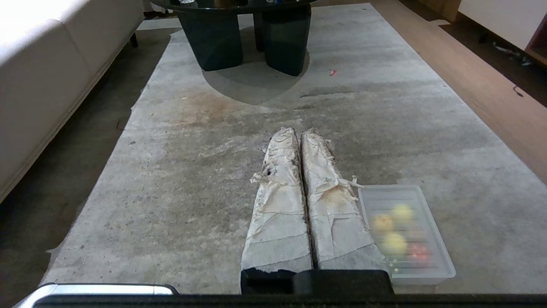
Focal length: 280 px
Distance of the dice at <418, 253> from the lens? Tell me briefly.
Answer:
The camera is 703 millimeters from the dice at <418, 253>.
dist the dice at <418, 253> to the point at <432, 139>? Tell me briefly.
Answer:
536 millimeters or so.
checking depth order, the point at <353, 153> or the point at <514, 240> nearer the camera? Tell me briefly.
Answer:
Should be the point at <514, 240>.
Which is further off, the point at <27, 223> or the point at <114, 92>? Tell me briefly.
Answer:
The point at <114, 92> is further away.
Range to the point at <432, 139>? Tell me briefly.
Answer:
Looks like 1064 millimeters.
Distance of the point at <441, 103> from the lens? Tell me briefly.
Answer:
The point at <441, 103> sits about 1222 millimeters away.
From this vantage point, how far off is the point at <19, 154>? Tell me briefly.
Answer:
Approximately 839 millimeters.
